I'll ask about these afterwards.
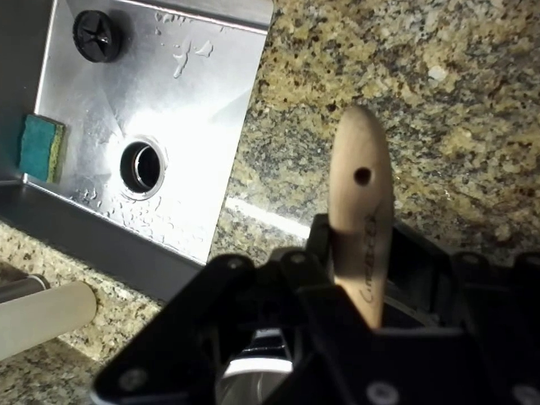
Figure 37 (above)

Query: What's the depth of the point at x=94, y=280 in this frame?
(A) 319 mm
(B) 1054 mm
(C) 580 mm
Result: (C) 580 mm
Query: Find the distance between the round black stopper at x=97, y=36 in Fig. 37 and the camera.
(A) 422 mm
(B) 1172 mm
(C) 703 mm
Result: (C) 703 mm
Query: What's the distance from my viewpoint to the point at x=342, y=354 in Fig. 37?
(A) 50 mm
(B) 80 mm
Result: (B) 80 mm
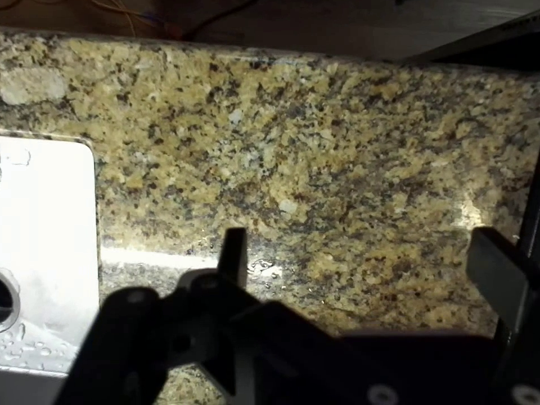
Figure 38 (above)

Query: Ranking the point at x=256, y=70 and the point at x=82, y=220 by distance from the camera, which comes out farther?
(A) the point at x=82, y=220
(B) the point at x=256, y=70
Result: (A) the point at x=82, y=220
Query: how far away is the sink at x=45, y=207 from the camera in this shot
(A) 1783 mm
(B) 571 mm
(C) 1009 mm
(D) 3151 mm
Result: (B) 571 mm
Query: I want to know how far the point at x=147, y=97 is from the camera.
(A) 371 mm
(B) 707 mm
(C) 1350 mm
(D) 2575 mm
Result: (A) 371 mm
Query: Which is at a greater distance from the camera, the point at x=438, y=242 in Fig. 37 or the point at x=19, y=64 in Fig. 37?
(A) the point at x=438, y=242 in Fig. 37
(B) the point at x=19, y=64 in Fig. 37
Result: (B) the point at x=19, y=64 in Fig. 37
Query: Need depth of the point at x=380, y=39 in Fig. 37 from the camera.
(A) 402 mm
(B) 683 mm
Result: (A) 402 mm
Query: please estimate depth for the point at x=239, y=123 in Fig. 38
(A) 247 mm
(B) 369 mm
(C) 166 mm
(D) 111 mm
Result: (B) 369 mm
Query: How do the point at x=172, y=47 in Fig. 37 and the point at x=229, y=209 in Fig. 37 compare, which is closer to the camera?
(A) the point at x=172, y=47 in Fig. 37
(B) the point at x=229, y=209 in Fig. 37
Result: (B) the point at x=229, y=209 in Fig. 37
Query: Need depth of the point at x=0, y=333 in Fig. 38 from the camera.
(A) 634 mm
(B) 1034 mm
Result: (A) 634 mm
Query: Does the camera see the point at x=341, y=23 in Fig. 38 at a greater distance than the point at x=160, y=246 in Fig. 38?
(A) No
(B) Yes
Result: (B) Yes
